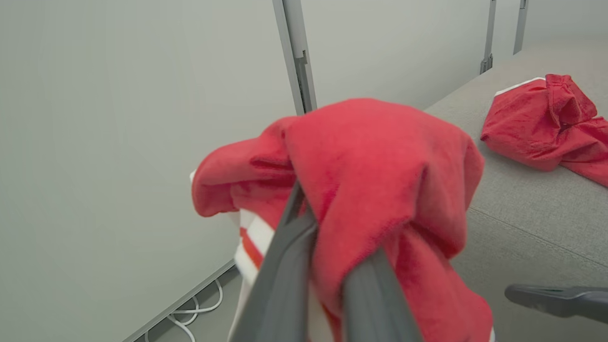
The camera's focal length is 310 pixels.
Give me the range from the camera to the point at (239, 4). 61.5 cm.
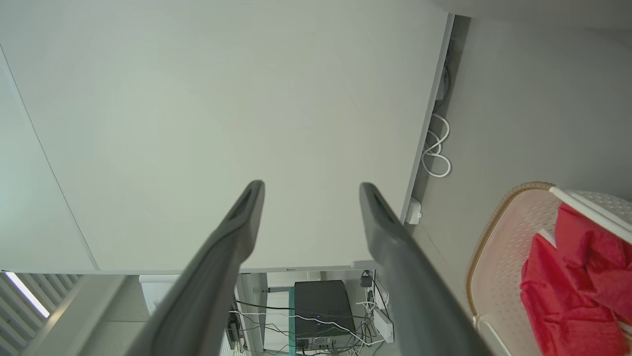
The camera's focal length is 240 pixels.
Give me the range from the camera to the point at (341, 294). 214.3 cm.
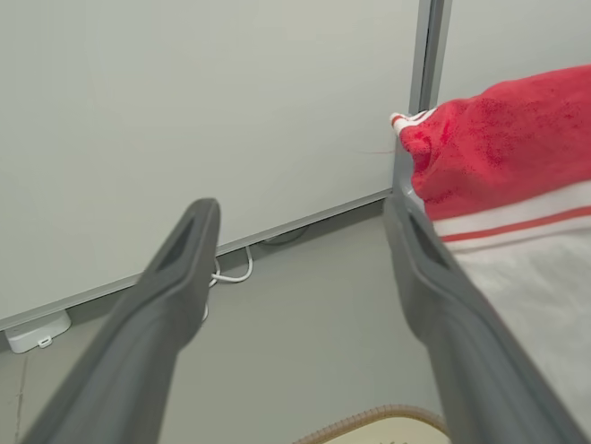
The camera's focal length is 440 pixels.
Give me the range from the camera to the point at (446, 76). 82.7 cm.
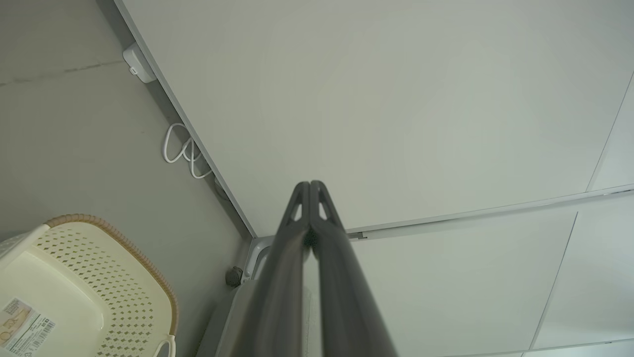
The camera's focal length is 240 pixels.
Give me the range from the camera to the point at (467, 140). 69.9 cm.
